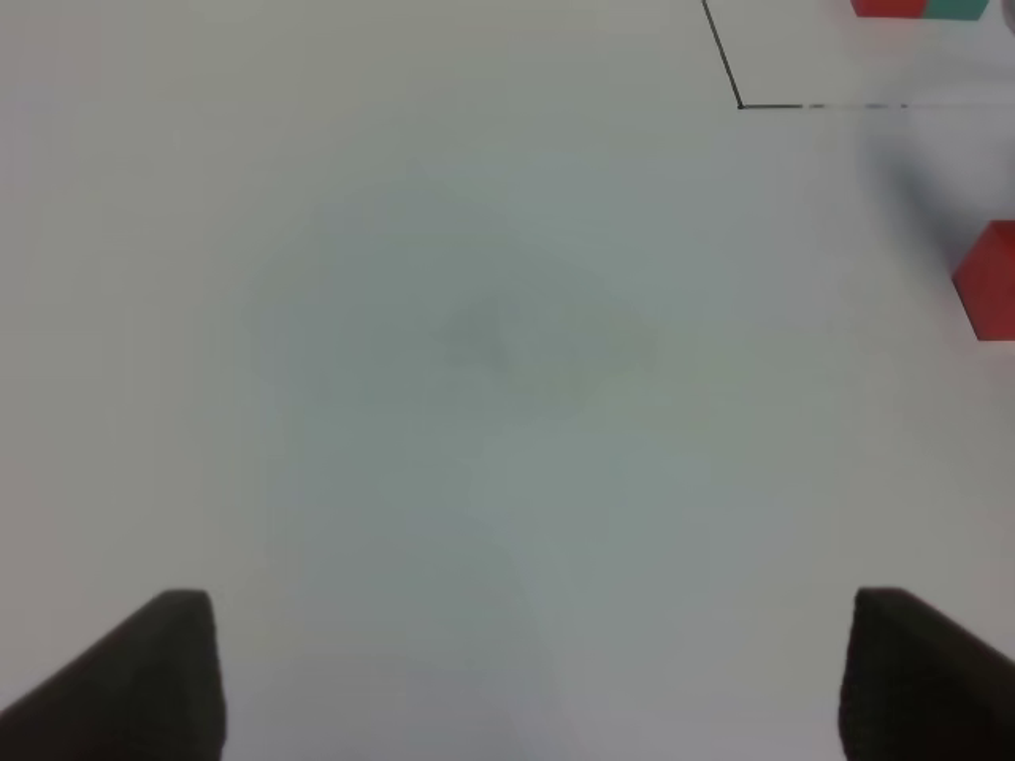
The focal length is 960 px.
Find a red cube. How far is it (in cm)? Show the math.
Location: (985, 276)
Edges: (984, 232), (984, 340)
Span in pixels = 340 - 232 = 108 px
True span ≈ 4.9 cm
Distance from the camera = focal length * true span / span in pixels = 960 * 4.9 / 108 = 43.6 cm
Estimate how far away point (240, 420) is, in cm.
39.7
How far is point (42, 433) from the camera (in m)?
0.389
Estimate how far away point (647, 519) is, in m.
0.383
